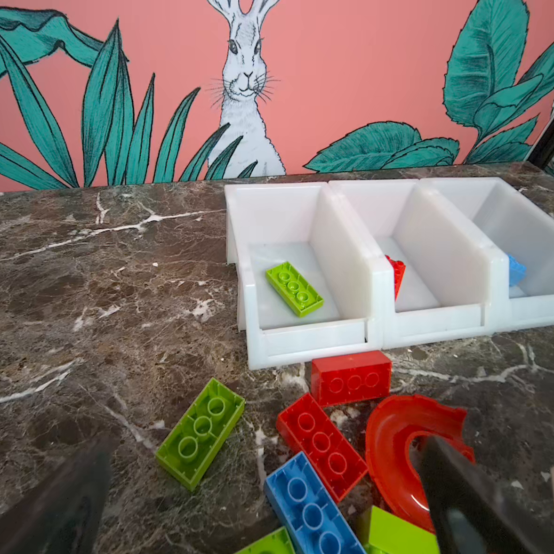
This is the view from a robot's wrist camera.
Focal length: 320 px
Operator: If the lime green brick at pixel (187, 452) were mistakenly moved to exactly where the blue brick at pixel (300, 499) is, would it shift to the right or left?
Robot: right
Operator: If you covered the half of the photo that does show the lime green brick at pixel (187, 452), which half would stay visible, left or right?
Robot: right
